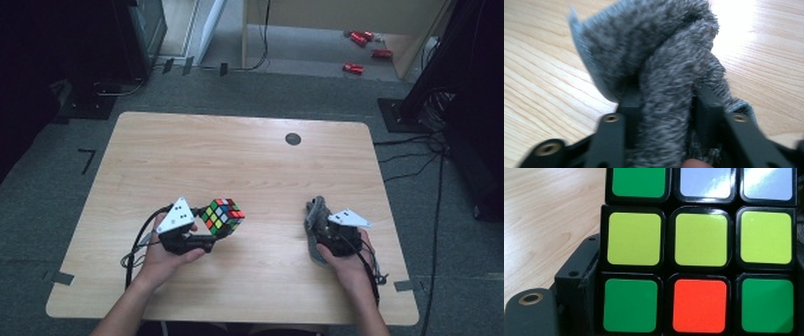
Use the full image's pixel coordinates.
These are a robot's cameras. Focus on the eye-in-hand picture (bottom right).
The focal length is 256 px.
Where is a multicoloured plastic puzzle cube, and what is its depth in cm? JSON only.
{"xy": [698, 238], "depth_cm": 8.1}
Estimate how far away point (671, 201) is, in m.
0.082
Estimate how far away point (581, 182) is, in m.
0.362
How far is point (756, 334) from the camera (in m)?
0.078
